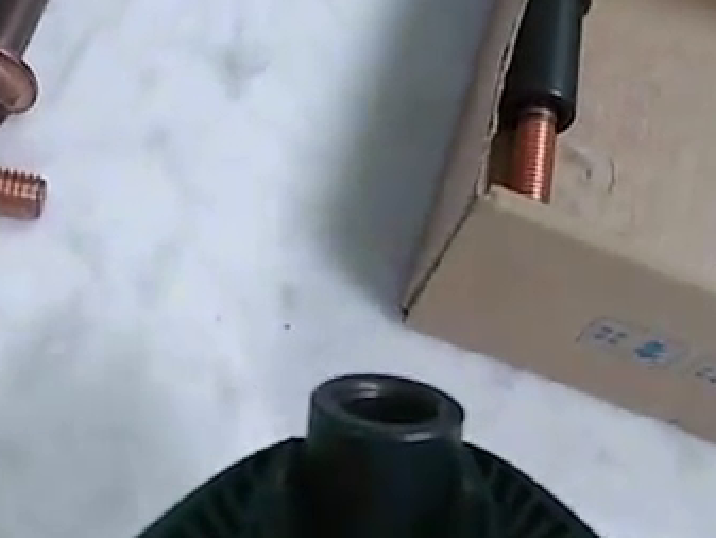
<question>Identify whichever of pixel (615,281) and pixel (417,507) lies farther from the camera. Use a full sentence.</question>
<answer>Seen from the camera, of pixel (615,281) and pixel (417,507) the further one is pixel (615,281).</answer>
<question>Report the depth value at pixel (381,175). Use a full sentence.</question>
<answer>Pixel (381,175) lies at roughly 9 in from the camera.</answer>
<question>What is the true 3D distance from pixel (615,281) to pixel (668,190)? Use a full sentence.</question>
<answer>Pixel (615,281) and pixel (668,190) sit about 3 in from each other.</answer>
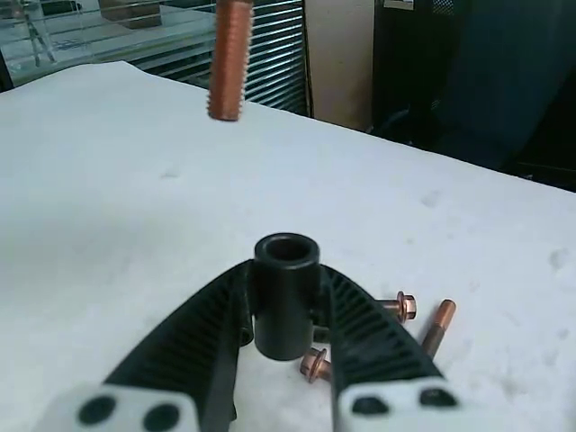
<question>Identify whichever of pixel (511,305) and the black sleeve near (286,305) lies farther from the camera. Use a full sentence.</question>
<answer>Seen from the camera, of pixel (511,305) and the black sleeve near (286,305) the further one is pixel (511,305).</answer>
<question>Report the depth value at pixel (97,268). Use a full sentence.</question>
<answer>Pixel (97,268) lies at roughly 11 in from the camera.</answer>
<question>What is the true 3D distance from pixel (162,363) to pixel (511,305)? Use a full sentence.</question>
<answer>Pixel (162,363) and pixel (511,305) sit about 10 in from each other.</answer>
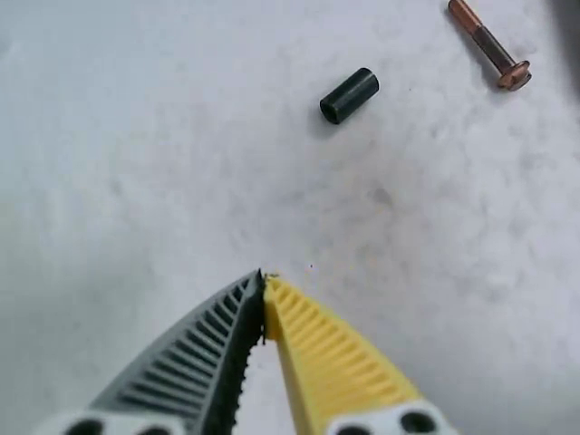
<question>Report the depth value at the bolt near (489,46). Use a full sentence.</question>
<answer>The bolt near (489,46) lies at roughly 10 in from the camera.</answer>
<question>What is the true 3D distance from pixel (526,284) to the bolt near (489,46)? Use a full sentence.</question>
<answer>Pixel (526,284) and the bolt near (489,46) sit about 6 in from each other.</answer>
